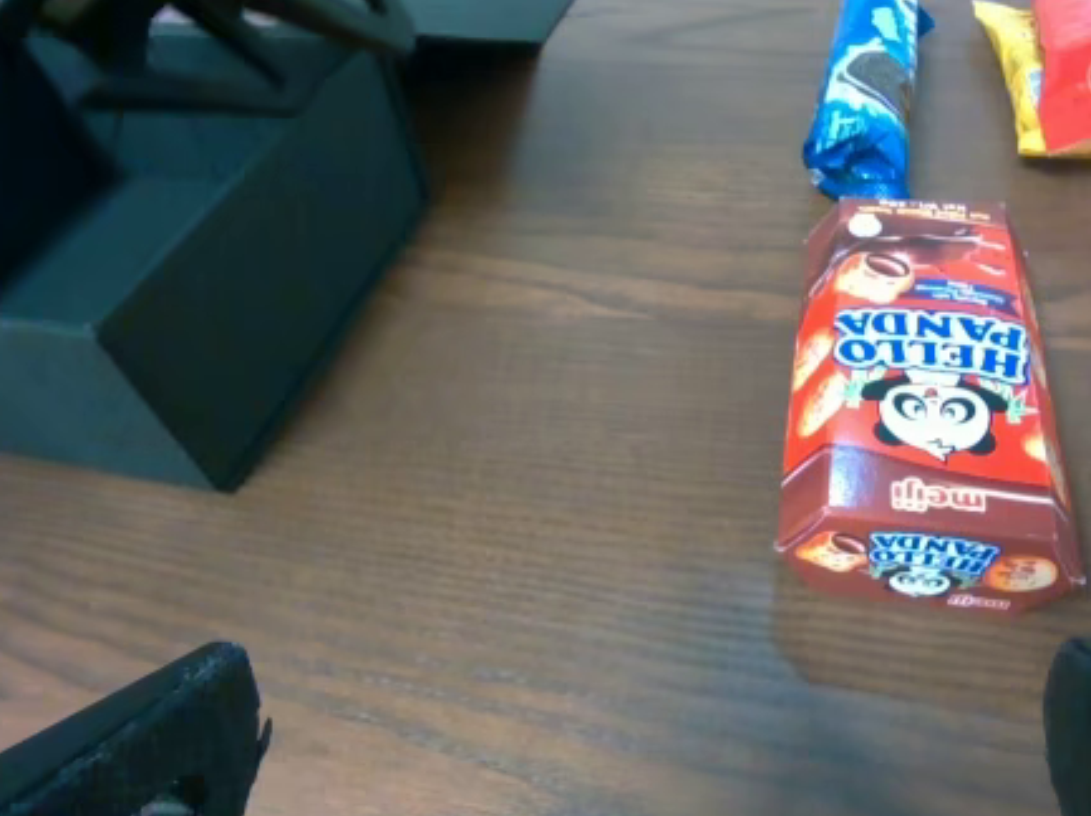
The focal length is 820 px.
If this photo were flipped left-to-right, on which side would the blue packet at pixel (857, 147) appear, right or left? Left
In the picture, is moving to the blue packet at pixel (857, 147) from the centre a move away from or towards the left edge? Away from
